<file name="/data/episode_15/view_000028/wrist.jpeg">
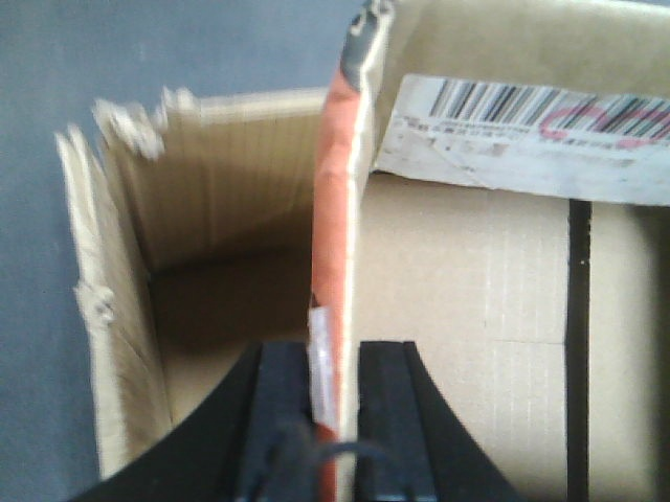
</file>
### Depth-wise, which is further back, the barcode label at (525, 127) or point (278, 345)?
the barcode label at (525, 127)

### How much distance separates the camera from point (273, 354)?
3.7 inches

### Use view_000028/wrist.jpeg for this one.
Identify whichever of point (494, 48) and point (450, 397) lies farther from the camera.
point (450, 397)

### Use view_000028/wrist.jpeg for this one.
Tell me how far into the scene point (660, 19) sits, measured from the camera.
4.6 inches

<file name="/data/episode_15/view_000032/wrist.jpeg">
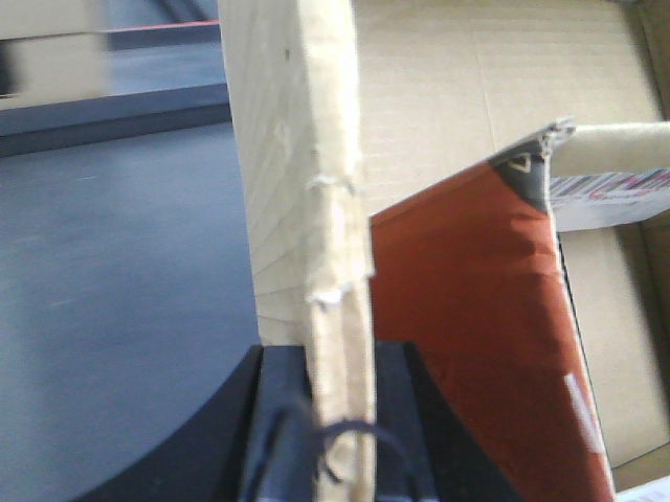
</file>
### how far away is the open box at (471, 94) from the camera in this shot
12.2 inches

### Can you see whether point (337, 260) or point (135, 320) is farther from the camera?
point (135, 320)

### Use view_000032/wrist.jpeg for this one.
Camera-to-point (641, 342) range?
12.2 inches

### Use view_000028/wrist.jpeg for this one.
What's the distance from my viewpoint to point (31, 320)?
15.3 inches

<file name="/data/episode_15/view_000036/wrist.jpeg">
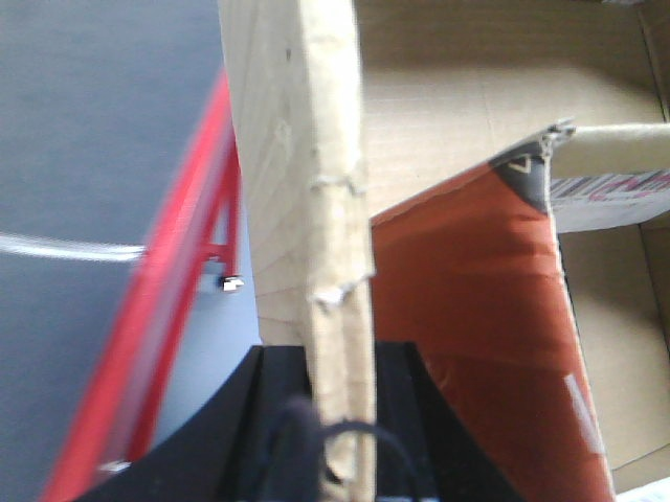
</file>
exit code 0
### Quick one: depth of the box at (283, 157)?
4.5 inches

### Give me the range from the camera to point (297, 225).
4.0 inches

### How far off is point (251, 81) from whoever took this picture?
6.0 inches

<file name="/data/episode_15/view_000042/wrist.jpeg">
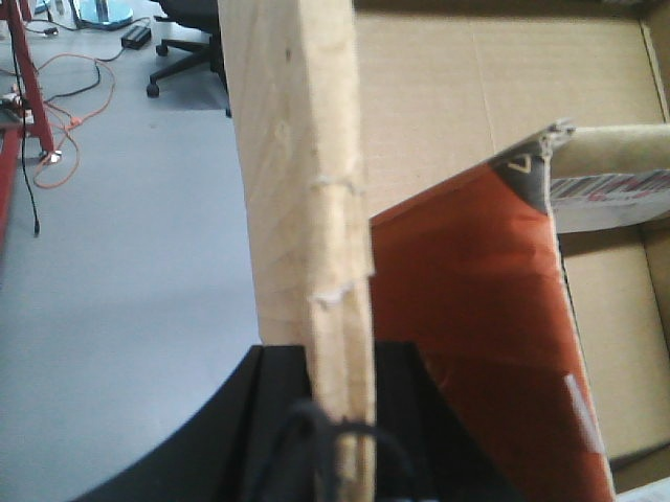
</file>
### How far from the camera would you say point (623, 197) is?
10.1 inches

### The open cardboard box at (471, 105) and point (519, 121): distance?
1.3 inches

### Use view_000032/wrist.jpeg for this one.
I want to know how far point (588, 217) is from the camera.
10.6 inches

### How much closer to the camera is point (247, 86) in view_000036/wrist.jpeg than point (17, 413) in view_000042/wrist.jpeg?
43.5 inches

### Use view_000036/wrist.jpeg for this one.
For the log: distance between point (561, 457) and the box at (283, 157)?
4.8 inches

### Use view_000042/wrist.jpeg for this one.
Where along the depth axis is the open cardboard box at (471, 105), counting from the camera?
12.3 inches

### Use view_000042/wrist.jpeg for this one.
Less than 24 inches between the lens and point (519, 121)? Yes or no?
yes

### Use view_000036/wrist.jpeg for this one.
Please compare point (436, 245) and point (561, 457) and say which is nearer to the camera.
point (561, 457)

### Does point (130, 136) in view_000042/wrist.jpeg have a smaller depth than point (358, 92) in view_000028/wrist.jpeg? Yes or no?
no

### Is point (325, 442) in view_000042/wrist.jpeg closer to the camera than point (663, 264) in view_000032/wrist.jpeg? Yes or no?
yes

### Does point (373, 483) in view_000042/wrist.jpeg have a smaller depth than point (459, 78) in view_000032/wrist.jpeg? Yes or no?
yes

